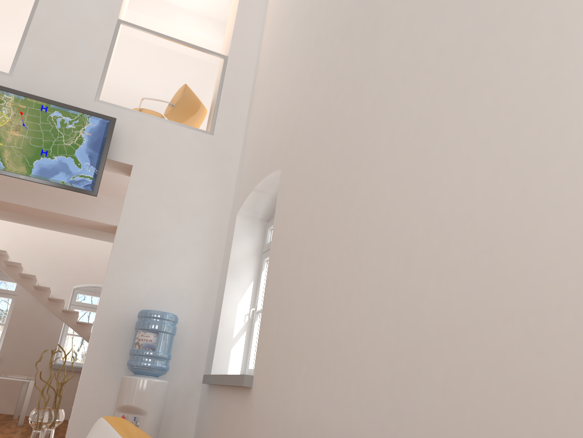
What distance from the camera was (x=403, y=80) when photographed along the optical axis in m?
2.48

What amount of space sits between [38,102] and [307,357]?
3798mm

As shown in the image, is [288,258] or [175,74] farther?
[175,74]

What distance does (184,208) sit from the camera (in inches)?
213

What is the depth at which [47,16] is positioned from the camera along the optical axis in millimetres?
5427

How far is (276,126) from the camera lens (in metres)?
4.57

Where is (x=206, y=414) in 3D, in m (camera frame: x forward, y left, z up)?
(4.56, 0.77, -1.77)

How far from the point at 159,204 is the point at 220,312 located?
4.35ft

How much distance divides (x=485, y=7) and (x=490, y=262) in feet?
3.38

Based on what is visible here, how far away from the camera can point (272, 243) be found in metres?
3.87

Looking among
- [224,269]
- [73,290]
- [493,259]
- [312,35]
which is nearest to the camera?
[493,259]

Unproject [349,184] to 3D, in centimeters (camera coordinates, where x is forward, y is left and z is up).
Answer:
(280, -32, 19)

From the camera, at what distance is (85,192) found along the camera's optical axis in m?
5.00

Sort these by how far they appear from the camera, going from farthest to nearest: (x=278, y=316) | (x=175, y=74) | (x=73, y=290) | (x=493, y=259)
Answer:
1. (x=73, y=290)
2. (x=175, y=74)
3. (x=278, y=316)
4. (x=493, y=259)

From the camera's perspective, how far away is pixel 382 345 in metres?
2.11

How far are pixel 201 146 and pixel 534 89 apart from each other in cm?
446

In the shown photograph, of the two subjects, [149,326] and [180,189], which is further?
[180,189]

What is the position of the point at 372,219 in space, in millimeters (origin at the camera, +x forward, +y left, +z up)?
(2453, -391, -1)

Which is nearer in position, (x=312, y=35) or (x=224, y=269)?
(x=312, y=35)

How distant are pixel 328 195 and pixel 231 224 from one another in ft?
8.37

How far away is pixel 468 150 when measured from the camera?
1870 mm

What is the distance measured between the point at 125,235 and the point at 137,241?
13 centimetres

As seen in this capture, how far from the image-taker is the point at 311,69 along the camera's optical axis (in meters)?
3.97
